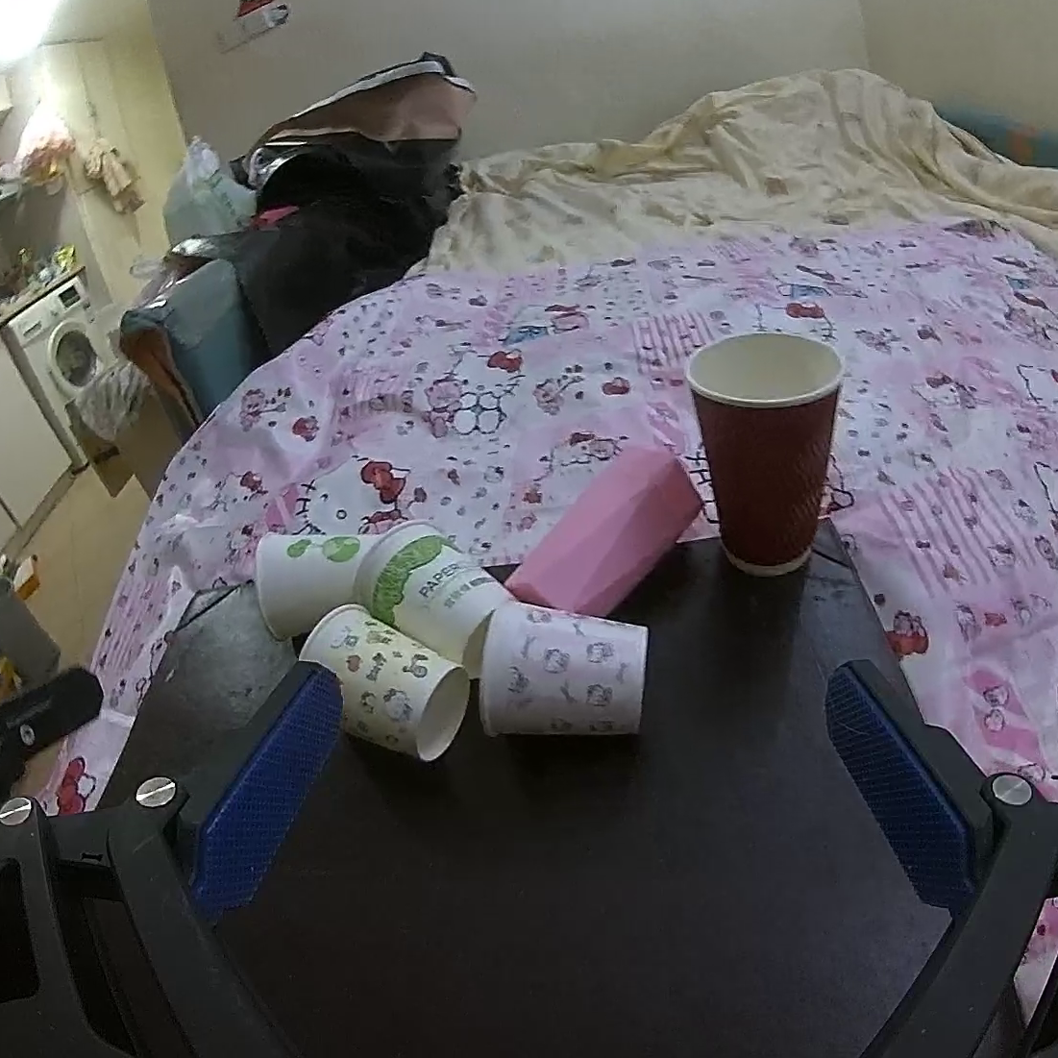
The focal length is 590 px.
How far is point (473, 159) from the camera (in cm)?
145.3
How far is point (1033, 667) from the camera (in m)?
0.242
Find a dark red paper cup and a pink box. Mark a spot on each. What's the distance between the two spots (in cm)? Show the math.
Dark red paper cup: at (766, 455), depth ~ 29.2 cm
Pink box: at (607, 537), depth ~ 32.8 cm
Offset across the image ~ 9.1 cm
Depth offset = 32.8 - 29.2 = 3.6 cm
Straight-line distance = sqrt(offset across the image**2 + depth offset**2) = sqrt(9.1**2 + 3.6**2) = 9.8 cm
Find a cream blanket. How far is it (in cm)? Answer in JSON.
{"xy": [799, 148], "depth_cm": 116.2}
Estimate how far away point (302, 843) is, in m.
0.244
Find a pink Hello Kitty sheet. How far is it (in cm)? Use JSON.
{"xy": [1040, 455], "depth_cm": 35.8}
